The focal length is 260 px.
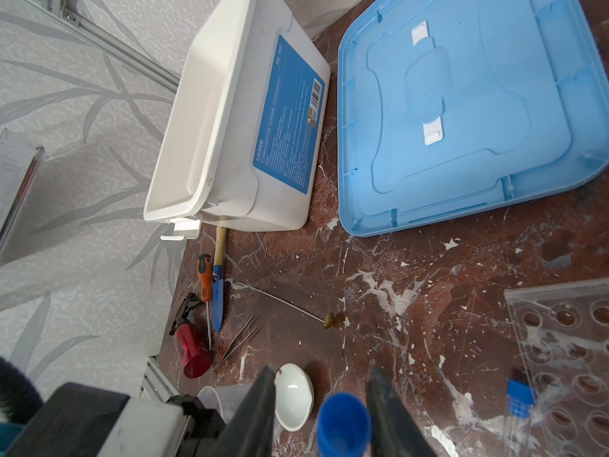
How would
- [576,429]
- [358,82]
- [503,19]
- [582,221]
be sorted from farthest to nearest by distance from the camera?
[358,82] → [503,19] → [582,221] → [576,429]

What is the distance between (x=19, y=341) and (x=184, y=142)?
561 millimetres

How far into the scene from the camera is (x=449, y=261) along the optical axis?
239 millimetres

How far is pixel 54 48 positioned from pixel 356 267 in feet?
2.768

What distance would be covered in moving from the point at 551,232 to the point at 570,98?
4.05 inches

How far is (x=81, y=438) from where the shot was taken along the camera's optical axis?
8.9 centimetres

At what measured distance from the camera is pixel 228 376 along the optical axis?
1.477 feet

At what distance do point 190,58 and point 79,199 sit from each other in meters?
0.445

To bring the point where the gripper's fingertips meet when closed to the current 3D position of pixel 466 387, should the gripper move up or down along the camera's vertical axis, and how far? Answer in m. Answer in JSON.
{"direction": "down", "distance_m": 0.073}

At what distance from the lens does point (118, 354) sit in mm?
702

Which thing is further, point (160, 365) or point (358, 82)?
point (160, 365)

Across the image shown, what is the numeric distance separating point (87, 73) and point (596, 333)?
3.253 feet

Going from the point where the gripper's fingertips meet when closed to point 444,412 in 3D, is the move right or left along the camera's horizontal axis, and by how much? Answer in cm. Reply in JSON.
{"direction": "right", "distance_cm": 11.7}

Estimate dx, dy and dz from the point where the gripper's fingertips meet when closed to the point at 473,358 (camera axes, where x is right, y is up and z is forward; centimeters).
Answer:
(13.8, -5.1, 11.4)

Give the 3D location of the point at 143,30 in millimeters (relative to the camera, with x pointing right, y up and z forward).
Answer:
(-389, 449, 648)

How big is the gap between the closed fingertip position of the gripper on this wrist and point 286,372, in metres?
0.266

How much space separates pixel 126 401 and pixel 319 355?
0.255m

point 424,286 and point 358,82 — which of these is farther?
point 358,82

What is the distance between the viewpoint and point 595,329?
0.530 ft

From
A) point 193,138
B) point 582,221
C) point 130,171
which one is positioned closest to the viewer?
point 582,221

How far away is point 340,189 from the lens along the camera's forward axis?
34.2 centimetres

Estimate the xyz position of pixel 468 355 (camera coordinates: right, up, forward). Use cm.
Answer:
(13.9, -10.1, 21.0)

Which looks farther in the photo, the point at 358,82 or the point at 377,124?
the point at 358,82

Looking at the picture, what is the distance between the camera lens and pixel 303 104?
0.385 metres

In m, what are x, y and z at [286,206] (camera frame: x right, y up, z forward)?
(-0.025, 0.028, 0.361)

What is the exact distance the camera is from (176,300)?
706mm

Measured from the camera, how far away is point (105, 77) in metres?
0.696
